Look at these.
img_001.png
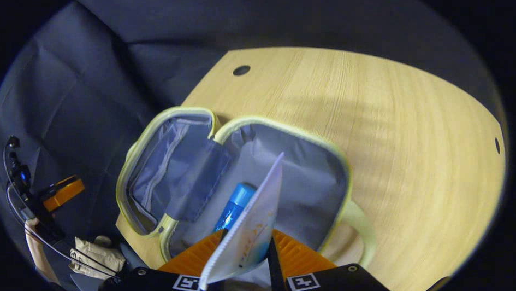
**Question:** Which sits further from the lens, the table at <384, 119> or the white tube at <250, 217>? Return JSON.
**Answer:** {"answer": "table"}

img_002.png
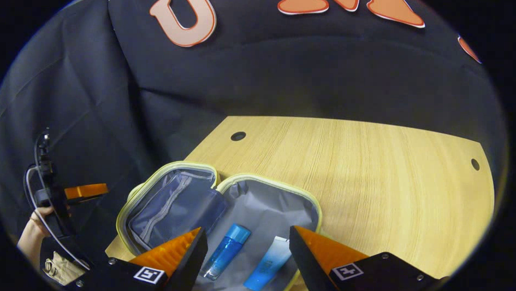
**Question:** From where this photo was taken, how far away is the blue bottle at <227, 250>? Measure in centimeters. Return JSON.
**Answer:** {"answer_cm": 23.9}

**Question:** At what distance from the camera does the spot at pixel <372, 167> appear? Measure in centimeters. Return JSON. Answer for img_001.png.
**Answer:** {"answer_cm": 24.9}

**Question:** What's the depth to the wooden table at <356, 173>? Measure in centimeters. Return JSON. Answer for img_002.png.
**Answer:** {"answer_cm": 37.1}

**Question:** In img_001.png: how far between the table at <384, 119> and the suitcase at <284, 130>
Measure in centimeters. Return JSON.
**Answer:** {"answer_cm": 21.5}

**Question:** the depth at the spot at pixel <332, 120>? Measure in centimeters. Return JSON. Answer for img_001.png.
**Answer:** {"answer_cm": 31.5}

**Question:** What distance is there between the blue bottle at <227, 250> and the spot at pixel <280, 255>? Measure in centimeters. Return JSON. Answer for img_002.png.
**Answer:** {"answer_cm": 8.8}

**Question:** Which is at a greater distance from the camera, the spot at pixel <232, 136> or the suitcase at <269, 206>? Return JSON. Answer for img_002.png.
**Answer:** {"answer": "spot at pixel <232, 136>"}

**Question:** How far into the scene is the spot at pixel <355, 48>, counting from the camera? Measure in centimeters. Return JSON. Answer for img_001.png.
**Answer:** {"answer_cm": 34.2}

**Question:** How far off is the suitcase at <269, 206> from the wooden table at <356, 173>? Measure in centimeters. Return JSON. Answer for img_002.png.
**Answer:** {"answer_cm": 22.8}

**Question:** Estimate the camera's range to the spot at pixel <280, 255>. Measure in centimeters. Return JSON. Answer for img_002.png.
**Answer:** {"answer_cm": 22.8}

